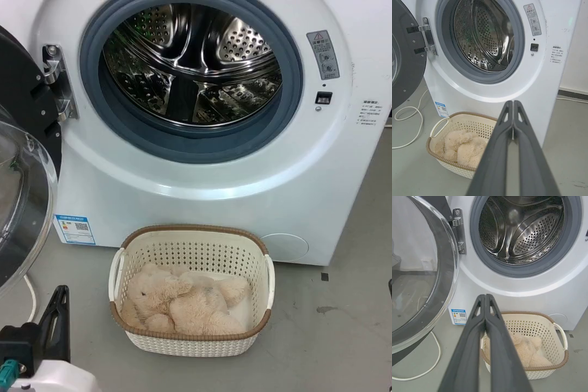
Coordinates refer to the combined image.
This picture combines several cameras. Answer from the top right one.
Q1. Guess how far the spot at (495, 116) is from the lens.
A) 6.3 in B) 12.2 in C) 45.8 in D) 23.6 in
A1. D

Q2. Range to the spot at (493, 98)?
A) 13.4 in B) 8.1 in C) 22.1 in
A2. C

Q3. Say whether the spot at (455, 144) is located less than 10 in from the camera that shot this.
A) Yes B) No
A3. B

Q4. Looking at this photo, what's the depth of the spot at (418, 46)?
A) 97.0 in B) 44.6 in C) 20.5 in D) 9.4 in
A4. C

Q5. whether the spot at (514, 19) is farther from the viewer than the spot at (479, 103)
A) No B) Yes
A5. A

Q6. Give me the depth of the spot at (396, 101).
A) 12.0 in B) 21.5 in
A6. B

